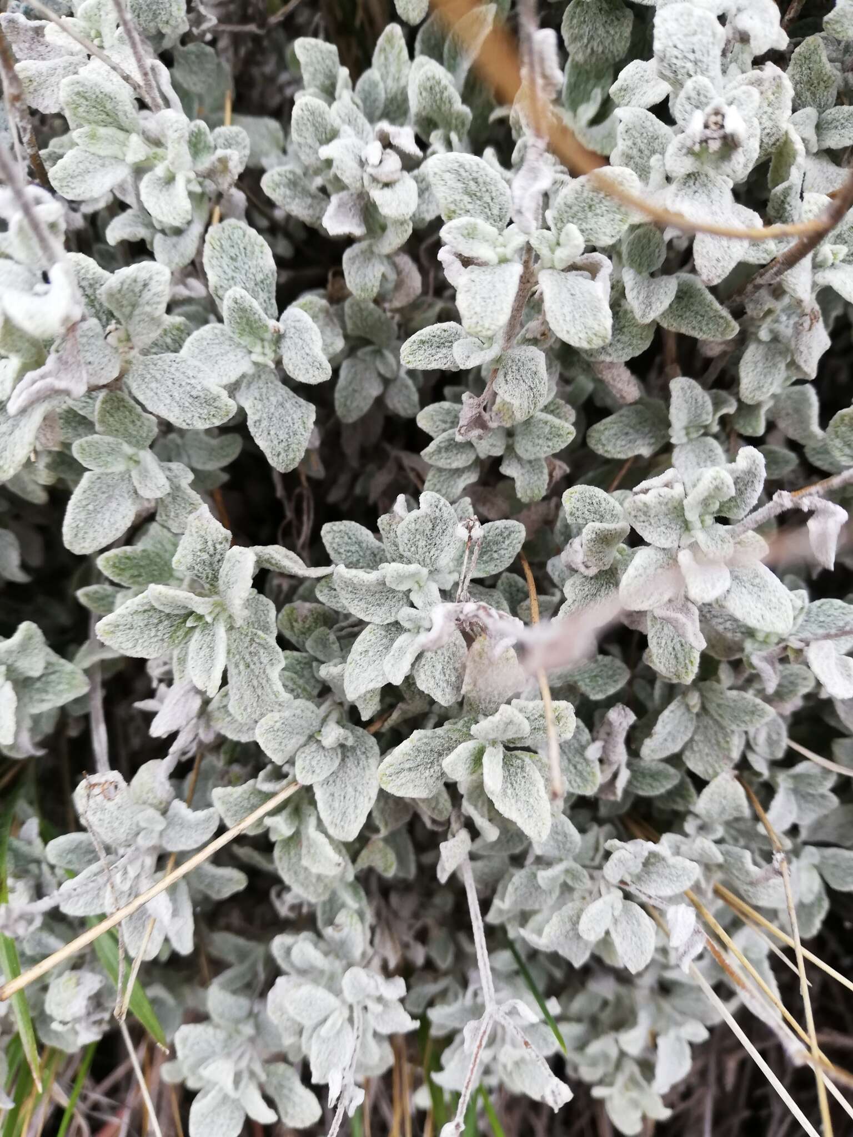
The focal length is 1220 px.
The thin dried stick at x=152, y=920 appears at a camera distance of thirty-five centimetres.
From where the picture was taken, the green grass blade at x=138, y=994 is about thirty-seven centimetres away.
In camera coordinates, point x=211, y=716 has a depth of thirty-five centimetres.
